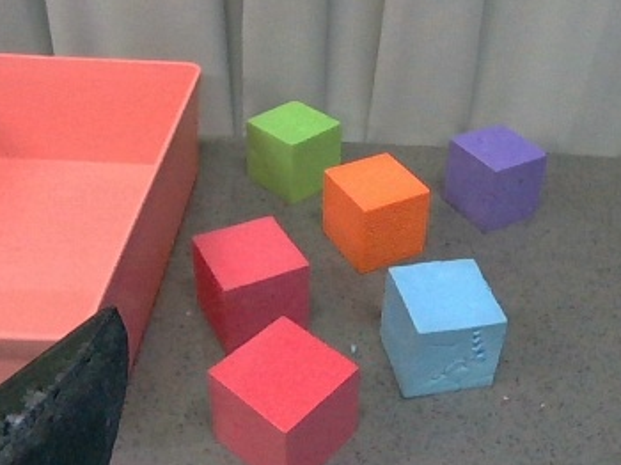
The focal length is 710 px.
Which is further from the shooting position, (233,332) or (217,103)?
(217,103)

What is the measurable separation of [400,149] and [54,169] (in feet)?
1.08

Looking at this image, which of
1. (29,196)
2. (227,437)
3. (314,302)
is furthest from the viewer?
(29,196)

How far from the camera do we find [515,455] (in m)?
0.42

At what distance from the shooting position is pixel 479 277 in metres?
0.46

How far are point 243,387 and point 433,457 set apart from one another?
123 millimetres

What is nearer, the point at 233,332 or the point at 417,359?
the point at 417,359

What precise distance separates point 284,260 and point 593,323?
234 mm

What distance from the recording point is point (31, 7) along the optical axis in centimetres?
67.7

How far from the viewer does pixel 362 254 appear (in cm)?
54.1

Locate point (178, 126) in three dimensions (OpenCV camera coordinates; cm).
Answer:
(-9.9, -8.0, 54.2)

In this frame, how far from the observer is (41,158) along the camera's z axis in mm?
669

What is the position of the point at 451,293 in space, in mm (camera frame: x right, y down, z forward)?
(90, 38, 446)

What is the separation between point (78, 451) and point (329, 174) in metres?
0.47

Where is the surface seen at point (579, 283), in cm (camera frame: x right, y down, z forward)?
(21.3, 4.0, 54.9)

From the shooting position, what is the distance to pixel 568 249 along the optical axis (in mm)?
583

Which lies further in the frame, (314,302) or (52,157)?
(52,157)

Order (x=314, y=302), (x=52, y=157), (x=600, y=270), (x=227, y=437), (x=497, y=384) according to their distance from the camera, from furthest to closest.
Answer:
(x=52, y=157) → (x=600, y=270) → (x=314, y=302) → (x=497, y=384) → (x=227, y=437)

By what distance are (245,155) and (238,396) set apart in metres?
0.36

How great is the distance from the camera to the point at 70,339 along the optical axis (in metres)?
0.09

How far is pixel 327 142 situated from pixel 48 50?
303mm

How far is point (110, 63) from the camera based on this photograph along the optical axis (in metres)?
0.61

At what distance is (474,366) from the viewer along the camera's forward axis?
1.463 ft
